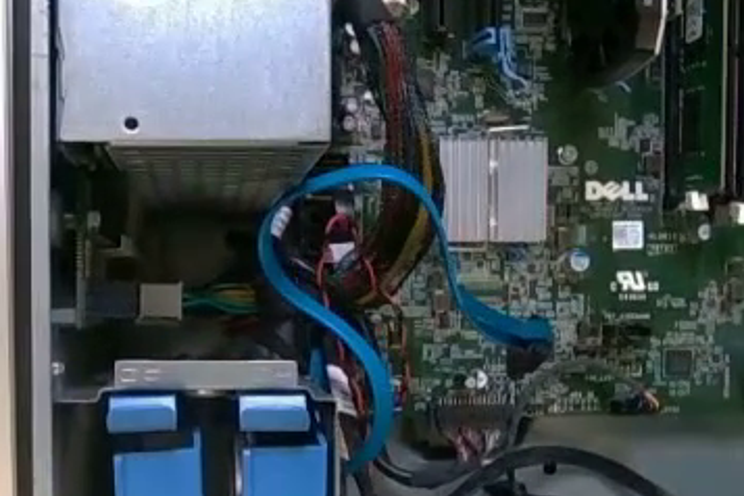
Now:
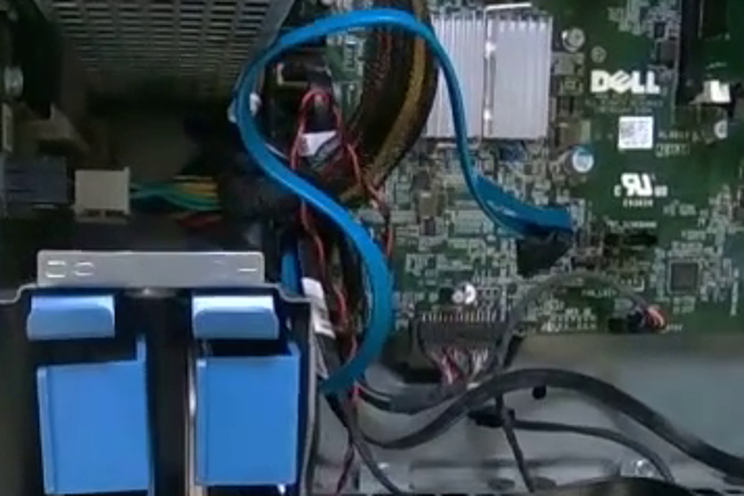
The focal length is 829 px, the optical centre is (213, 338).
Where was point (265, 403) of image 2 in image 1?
[299, 484]
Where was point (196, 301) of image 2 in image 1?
[242, 400]
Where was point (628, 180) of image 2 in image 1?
[622, 277]
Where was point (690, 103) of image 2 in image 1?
[675, 209]
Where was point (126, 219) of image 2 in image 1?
[178, 323]
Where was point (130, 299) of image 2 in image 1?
[187, 398]
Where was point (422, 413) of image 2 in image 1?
[440, 488]
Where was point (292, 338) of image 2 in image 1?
[320, 430]
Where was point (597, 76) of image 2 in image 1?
[590, 186]
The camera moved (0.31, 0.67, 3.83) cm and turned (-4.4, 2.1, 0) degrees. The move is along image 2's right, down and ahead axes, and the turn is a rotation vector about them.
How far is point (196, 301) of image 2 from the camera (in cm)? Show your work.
Same point in image 1: (242, 400)
Lens distortion: small
With the camera's turn undone = (242, 400) rotated by (4.4, -2.1, 0) degrees = (212, 336)
Shift in y = 336 − 301 = 35 px
Pixels from centre = 336 − 338 = -2 px
Depth = (focal length × move down − pixels from centre × move ahead) / shift = (829 × 0.67 − (-2) × 3.83) / 35 = (555.43 − (-7.66)) / 35 = 563.09 / 35 = 16.1 cm
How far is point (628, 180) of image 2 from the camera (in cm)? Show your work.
Same point in image 1: (622, 277)
Lens distortion: small
With the camera's turn undone = (622, 277) rotated by (4.4, -2.1, 0) degrees = (588, 214)
Shift in x = 588 − 628 = -40 px
Pixels from centre = 588 − 213 = 375 px
Depth = (focal length × move right − pixels from centre × move ahead) / shift = (829 × 0.31 − 375 × 3.83) / (-40) = (256.99 − 1436.25) / (-40) = -1179.26 / (-40) = 29.5 cm
